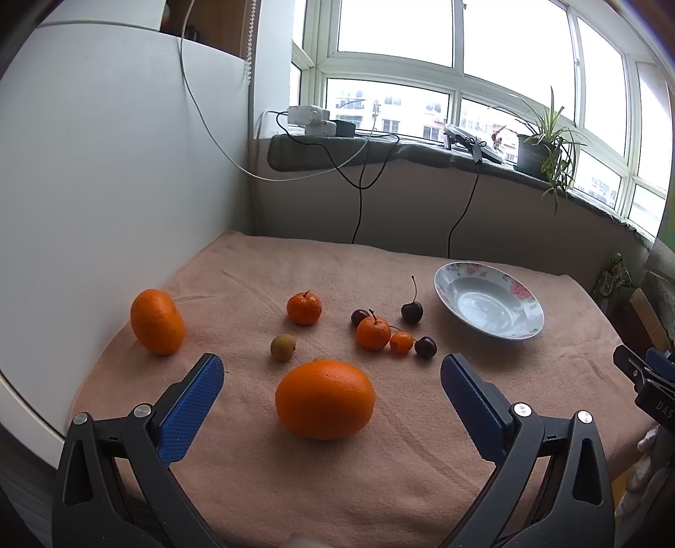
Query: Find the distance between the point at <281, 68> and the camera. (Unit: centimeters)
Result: Maybe 56.9 centimeters.
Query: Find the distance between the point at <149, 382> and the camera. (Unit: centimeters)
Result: Maybe 20.2 centimeters.
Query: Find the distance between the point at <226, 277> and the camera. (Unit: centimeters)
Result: Maybe 37.6 centimeters.
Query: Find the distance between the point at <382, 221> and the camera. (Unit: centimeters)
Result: Maybe 58.1 centimeters.
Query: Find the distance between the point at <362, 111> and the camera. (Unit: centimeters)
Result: Maybe 111.6 centimeters.
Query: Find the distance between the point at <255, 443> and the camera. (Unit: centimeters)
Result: Maybe 17.3 centimeters.
